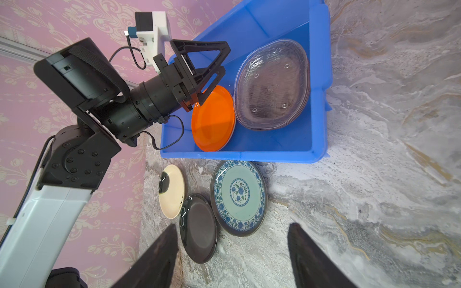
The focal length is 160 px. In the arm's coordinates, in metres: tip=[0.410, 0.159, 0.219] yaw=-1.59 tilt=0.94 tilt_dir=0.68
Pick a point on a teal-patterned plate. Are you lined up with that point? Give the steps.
Teal-patterned plate: at (238, 197)
Where the gripper would land if lowered straight down: (320, 199)
Gap right in the image ≈ -0.160 m
Gap up in the image ≈ -0.009 m
Image right, in the arm's axes = (cos(yaw), sin(yaw)) = (cos(-1.59), sin(-1.59)) = (-0.019, -1.000)
Image up, in the arm's axes = (-sin(yaw), cos(yaw)) = (1.000, -0.019)
Move = gap right * image right + gap up * image up = -0.160 * (-0.019, -1.000) + (-0.009) * (1.000, -0.019) = (-0.006, 0.160) m
Goal = tip + move = (0.410, 0.159) + (-0.006, 0.160) = (0.404, 0.319) m
Length of the move = sqrt((-0.006)^2 + 0.160^2) = 0.160 m
Lined up (within 0.02 m)? 0.160 >= 0.02, so no
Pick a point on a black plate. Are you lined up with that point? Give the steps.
Black plate: at (198, 229)
Where the gripper would land if lowered straight down: (320, 199)
Gap right in the image ≈ -0.288 m
Gap up in the image ≈ -0.093 m
Image right, in the arm's axes = (cos(yaw), sin(yaw)) = (cos(-1.59), sin(-1.59)) = (-0.019, -1.000)
Image up, in the arm's axes = (-sin(yaw), cos(yaw)) = (1.000, -0.019)
Move = gap right * image right + gap up * image up = -0.288 * (-0.019, -1.000) + (-0.093) * (1.000, -0.019) = (-0.088, 0.290) m
Goal = tip + move = (0.410, 0.159) + (-0.088, 0.290) = (0.322, 0.449) m
Length of the move = sqrt((-0.088)^2 + 0.290^2) = 0.303 m
Lined up (within 0.02 m)? 0.303 >= 0.02, so no
